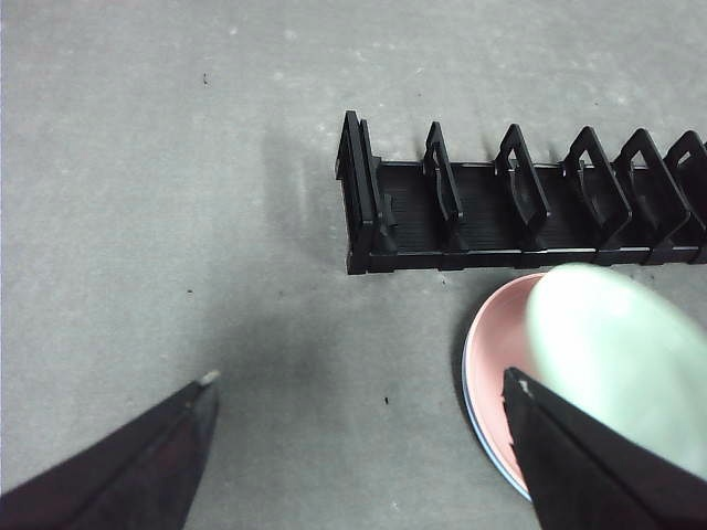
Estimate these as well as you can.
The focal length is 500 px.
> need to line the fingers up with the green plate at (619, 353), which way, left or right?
right
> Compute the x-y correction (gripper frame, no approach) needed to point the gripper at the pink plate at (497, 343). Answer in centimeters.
right: 11.0 cm, down: 13.3 cm
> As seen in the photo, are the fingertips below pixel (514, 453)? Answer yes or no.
no
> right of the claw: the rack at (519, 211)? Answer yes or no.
yes
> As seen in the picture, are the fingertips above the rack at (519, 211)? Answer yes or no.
no
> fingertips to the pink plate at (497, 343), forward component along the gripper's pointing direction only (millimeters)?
~257 mm
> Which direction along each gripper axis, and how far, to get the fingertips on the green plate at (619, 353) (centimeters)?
right: 19.8 cm, down: 13.0 cm, forward: 23.6 cm
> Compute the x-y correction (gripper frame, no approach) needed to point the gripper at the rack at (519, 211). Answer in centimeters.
right: 14.5 cm, down: 4.5 cm
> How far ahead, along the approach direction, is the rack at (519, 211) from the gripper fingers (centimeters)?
~34.9 cm
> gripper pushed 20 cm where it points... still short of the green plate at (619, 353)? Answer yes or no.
yes
